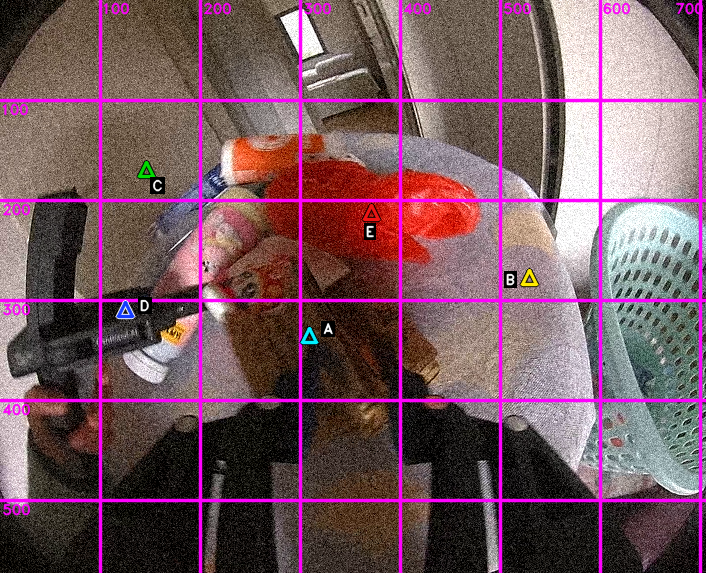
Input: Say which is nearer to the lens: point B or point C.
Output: point B
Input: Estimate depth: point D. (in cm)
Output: about 11.5 centimeters
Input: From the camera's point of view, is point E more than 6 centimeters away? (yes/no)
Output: yes
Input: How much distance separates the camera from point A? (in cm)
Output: about 12.6 centimeters
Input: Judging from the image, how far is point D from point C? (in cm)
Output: about 76.8 centimeters
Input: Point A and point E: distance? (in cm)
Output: about 7.1 centimeters
